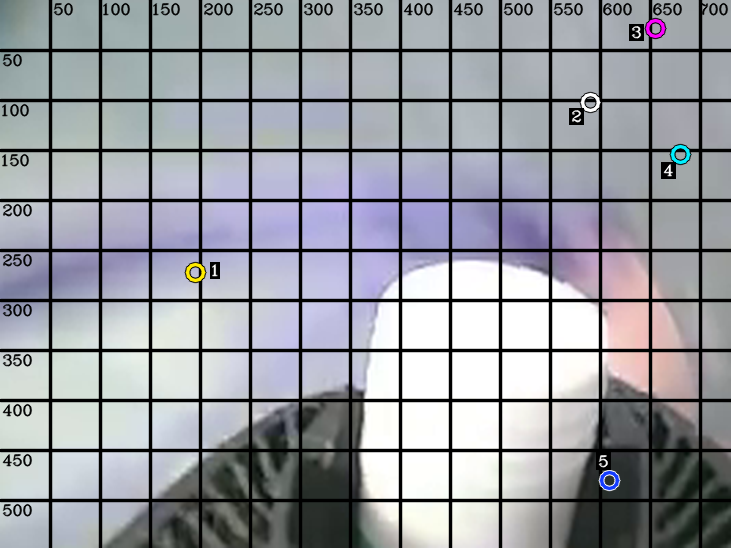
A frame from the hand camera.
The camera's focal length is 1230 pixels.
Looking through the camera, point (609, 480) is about 11.8 cm away.
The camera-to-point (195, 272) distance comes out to 49.8 cm.
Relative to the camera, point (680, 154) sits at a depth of 44.2 cm.
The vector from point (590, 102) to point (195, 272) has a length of 16.8 cm.
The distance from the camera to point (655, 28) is 48.0 cm.
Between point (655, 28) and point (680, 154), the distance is 6.6 cm.
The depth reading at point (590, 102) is 47.1 cm.
